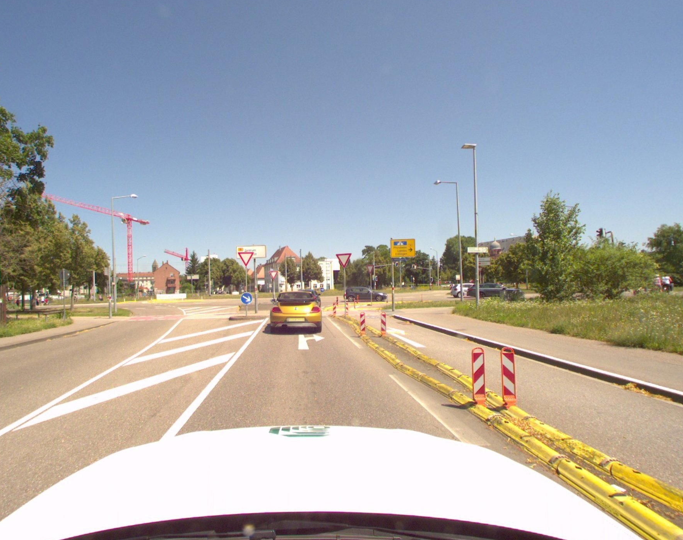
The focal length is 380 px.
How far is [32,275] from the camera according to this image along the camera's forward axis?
33.5 m

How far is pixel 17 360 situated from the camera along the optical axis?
8636 mm

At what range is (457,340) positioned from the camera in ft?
36.6

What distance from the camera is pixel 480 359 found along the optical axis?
490cm

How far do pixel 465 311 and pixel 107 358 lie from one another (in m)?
14.7

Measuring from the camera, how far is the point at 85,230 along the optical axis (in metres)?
31.7

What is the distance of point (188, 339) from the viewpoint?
11.5 m

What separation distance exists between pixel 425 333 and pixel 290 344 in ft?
15.8

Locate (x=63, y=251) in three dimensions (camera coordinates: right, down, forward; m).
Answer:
(-24.70, -1.65, 30.42)

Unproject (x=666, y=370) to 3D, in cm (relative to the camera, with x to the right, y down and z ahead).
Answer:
(503, 157, 657)

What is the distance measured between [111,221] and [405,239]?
2367 centimetres

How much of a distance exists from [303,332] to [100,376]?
7207 mm

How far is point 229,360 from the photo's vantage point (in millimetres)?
7618

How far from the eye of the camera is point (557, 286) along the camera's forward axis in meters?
22.9

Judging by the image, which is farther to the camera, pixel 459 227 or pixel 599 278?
pixel 459 227

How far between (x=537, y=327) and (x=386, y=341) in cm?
479

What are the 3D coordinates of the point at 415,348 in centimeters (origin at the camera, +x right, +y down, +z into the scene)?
(179, 195, 970)

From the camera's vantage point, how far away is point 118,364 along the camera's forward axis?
25.1ft

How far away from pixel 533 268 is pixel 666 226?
76559mm

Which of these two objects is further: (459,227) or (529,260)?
(459,227)

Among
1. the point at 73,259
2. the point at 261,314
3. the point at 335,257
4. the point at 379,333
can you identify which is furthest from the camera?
the point at 73,259

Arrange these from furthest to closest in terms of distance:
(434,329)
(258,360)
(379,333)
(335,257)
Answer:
(335,257) → (434,329) → (379,333) → (258,360)

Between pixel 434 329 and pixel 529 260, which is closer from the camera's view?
pixel 434 329
